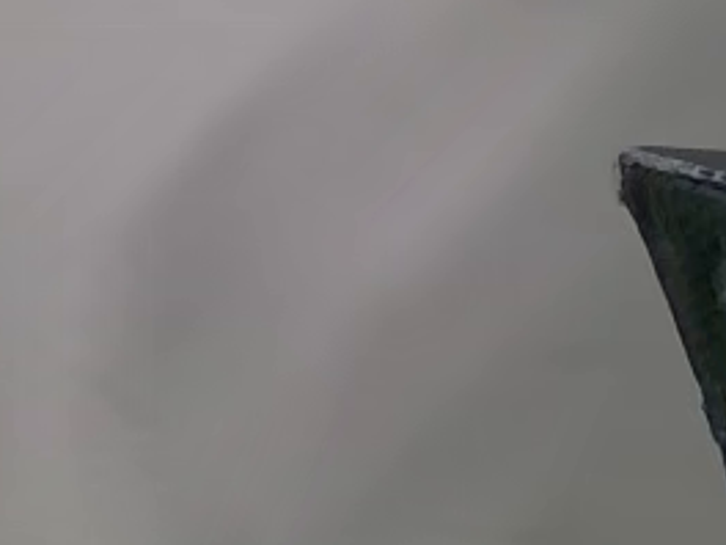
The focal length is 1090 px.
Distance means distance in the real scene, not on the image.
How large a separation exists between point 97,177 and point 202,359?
0.035 m

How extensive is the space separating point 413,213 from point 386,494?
0.038m

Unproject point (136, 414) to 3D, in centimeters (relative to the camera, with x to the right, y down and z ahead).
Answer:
(-3.2, 2.0, 15.2)

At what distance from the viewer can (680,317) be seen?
0.099m

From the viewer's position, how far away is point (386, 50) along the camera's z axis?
0.527ft

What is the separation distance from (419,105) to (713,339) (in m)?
0.073

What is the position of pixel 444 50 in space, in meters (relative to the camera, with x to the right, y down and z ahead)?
(0.011, -0.032, 0.158)

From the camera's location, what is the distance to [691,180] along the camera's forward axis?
92 millimetres

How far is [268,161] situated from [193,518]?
0.052 metres

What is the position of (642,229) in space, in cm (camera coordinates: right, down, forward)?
(2.5, -0.4, 10.6)

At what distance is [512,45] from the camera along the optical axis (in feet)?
0.512

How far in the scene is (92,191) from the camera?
165 mm

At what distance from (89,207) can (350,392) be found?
51 mm

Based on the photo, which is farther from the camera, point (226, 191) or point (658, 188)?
point (226, 191)

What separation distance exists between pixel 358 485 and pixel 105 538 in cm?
3.6

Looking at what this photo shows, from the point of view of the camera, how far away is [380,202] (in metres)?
0.154

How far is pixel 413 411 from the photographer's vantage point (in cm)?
14.3

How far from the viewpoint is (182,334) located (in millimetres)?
154

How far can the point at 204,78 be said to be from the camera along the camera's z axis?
166 mm
